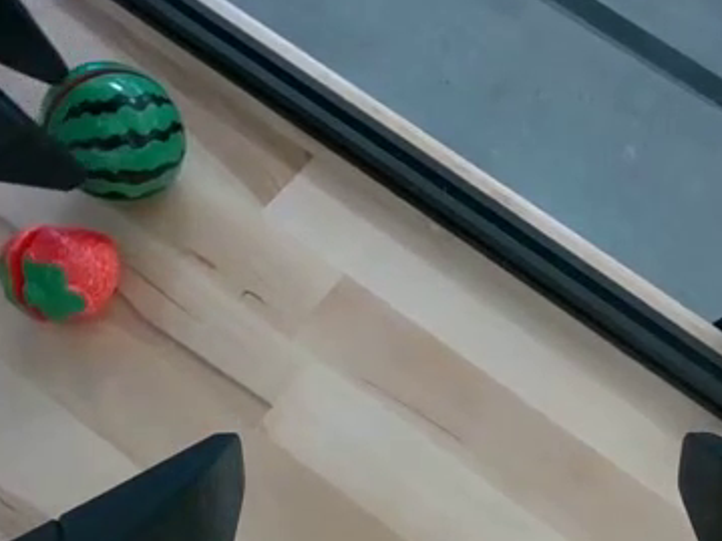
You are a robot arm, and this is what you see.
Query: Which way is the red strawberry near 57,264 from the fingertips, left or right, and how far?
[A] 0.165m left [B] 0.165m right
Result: A
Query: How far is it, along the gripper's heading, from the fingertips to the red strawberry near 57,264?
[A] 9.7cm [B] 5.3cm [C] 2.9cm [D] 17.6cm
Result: D
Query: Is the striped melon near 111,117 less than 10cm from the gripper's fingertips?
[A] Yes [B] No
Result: B
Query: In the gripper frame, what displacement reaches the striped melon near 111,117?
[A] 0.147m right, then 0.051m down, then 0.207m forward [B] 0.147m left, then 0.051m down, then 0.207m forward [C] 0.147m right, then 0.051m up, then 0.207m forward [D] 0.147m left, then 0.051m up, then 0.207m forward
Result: D
